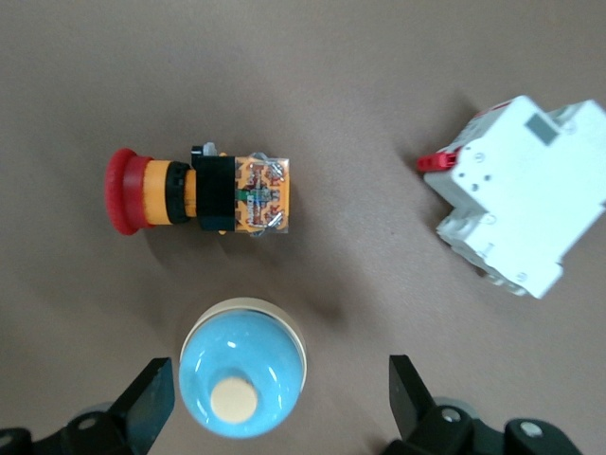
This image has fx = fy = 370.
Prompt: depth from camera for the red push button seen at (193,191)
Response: 15.7 centimeters

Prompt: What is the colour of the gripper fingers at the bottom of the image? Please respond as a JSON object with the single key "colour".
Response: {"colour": "black"}

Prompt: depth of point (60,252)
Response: 18.6 centimeters

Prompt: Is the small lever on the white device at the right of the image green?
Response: No, it is red.

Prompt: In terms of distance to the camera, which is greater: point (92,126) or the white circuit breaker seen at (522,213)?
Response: Point (92,126)

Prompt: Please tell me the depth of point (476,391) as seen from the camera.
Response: 19.8 centimeters

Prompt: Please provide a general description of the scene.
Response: Three objects lie apart from one another on a plain greyish-brown surface: a push button with a red cap, a white device resembling a circuit breaker, and a rounded blue item with a cream-coloured knob and rim. Two dark gripper fingers extend into view from the bottom edge of the image.

